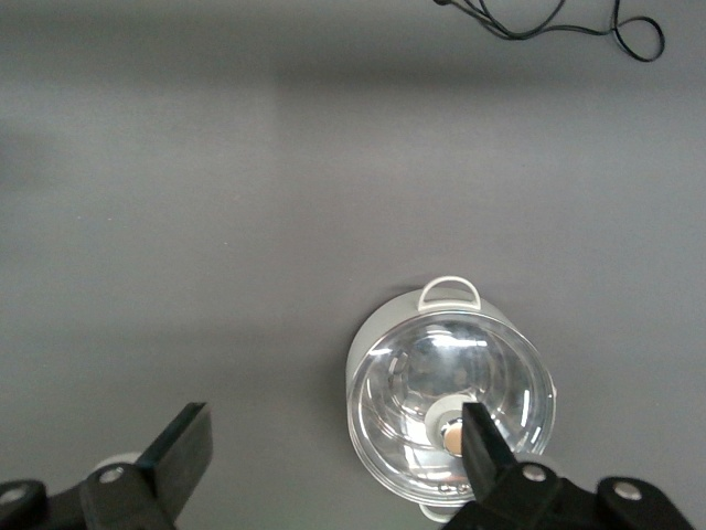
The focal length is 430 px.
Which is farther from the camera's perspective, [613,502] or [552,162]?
[552,162]

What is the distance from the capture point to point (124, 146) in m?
0.57

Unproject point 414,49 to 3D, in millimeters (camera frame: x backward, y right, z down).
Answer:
(-560, 77, -287)

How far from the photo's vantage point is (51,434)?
0.63 meters

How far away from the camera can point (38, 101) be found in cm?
56.5

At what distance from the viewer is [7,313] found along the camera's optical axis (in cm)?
60.6

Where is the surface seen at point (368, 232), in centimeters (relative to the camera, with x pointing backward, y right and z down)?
(-59.3, 1.8, -4.7)

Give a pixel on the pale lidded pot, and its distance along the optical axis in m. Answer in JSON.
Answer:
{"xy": [452, 403], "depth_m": 0.456}

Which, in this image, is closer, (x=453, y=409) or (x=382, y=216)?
(x=453, y=409)

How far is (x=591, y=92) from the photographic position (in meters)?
0.57

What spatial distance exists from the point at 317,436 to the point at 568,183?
1.679 feet

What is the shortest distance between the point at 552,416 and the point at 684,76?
1.587 feet

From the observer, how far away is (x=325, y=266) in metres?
0.60

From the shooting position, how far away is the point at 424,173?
1.910ft

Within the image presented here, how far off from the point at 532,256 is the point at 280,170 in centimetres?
37.0

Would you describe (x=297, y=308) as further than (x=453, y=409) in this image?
Yes

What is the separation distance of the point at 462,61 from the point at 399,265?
0.933ft

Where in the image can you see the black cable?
(577, 29)

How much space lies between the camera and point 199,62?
56.0 cm
